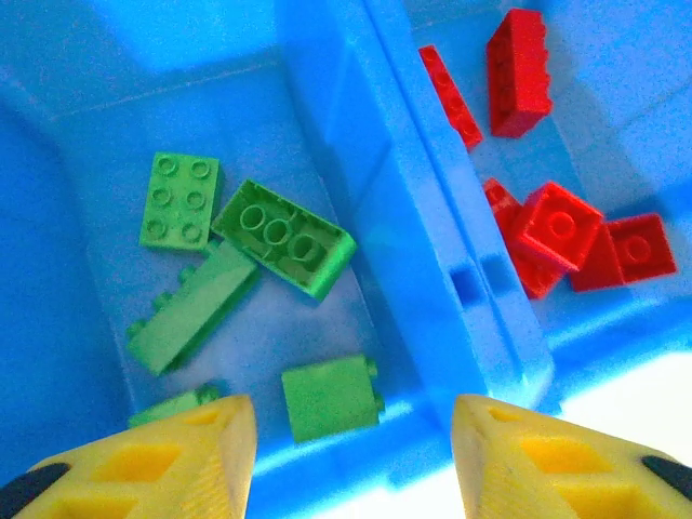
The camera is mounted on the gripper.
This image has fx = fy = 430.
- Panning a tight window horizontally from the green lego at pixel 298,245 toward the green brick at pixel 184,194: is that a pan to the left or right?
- Left
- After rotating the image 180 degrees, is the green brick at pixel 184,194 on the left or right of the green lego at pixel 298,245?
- Right
